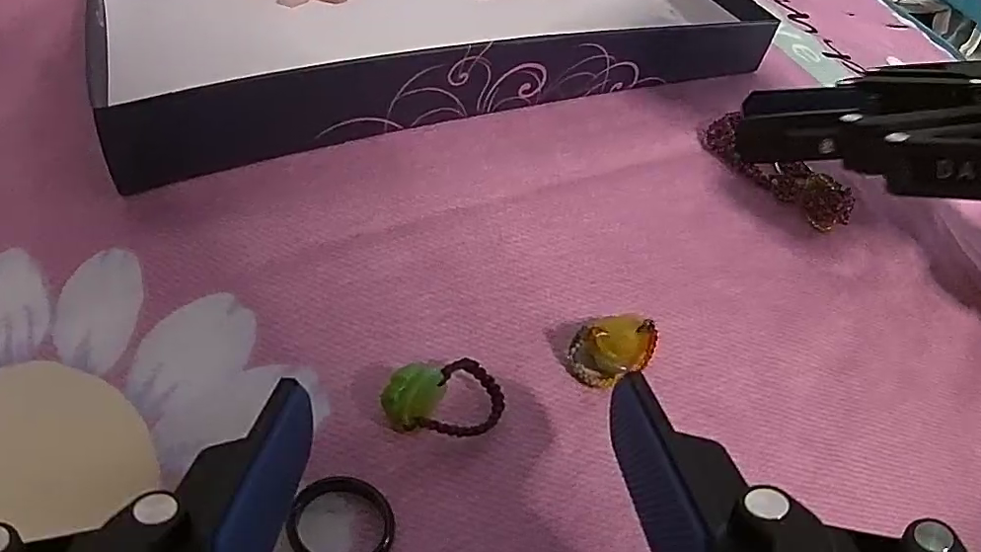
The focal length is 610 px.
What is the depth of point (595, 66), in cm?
22.3
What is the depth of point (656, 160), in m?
0.215
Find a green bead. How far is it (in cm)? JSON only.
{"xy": [415, 389], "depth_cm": 12.8}
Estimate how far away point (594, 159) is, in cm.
20.8
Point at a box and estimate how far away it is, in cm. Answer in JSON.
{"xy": [256, 82], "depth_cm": 15.9}
